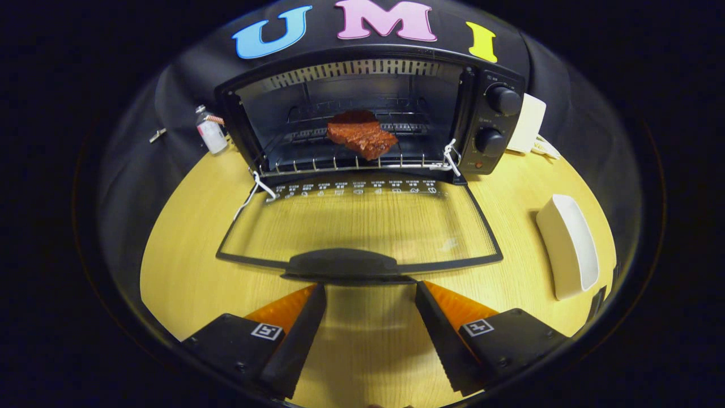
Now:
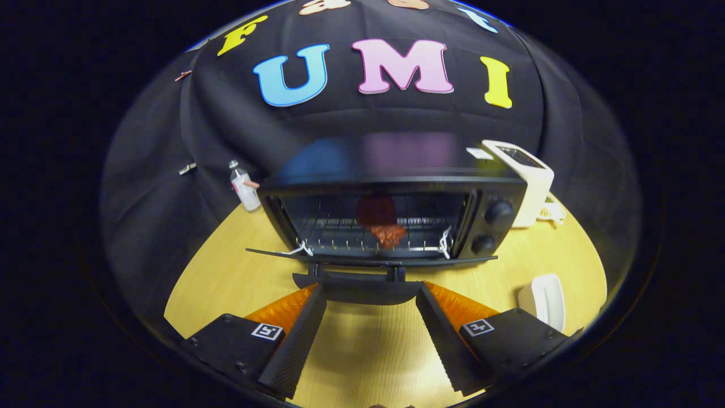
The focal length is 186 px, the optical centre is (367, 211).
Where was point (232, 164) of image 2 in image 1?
[199, 109]
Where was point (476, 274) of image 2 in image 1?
[482, 188]
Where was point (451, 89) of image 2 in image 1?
[433, 36]
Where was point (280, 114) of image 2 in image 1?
[252, 61]
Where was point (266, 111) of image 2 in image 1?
[238, 62]
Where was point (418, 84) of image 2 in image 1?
[399, 28]
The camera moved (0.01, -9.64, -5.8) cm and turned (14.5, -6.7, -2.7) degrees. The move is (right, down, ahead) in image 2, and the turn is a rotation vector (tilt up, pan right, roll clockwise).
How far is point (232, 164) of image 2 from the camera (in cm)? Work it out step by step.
Match in image 1: (199, 109)
Lens distortion: too large to triangulate
Estimated depth ≈ 41.9 cm
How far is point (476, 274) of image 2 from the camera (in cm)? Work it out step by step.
Match in image 1: (482, 188)
Lens distortion: too large to triangulate
Estimated depth ≈ 25.9 cm
